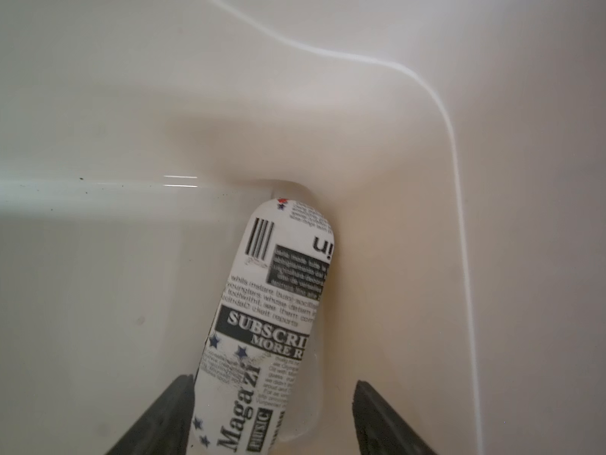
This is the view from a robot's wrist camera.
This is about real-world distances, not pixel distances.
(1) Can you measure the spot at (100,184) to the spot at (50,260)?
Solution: 5.7 centimeters
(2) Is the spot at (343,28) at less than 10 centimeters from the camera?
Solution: Yes
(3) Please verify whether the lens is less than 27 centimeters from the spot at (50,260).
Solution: Yes
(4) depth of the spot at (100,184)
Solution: 15.8 centimeters
